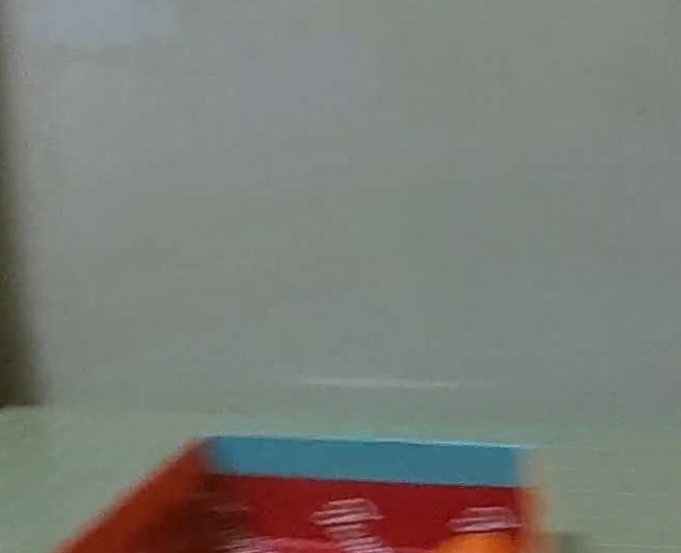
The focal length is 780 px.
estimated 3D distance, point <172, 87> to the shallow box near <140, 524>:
17.8 inches
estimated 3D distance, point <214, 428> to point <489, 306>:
9.4 inches
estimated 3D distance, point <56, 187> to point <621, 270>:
20.0 inches
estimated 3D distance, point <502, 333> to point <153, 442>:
11.1 inches
